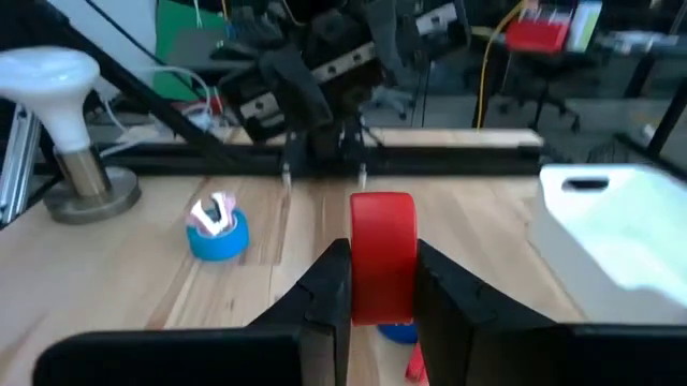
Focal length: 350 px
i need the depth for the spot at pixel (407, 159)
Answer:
roughly 20.8 in
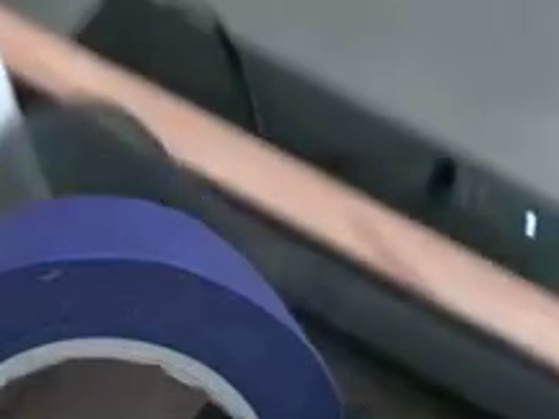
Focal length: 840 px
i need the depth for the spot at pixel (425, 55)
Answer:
roughly 50.1 in
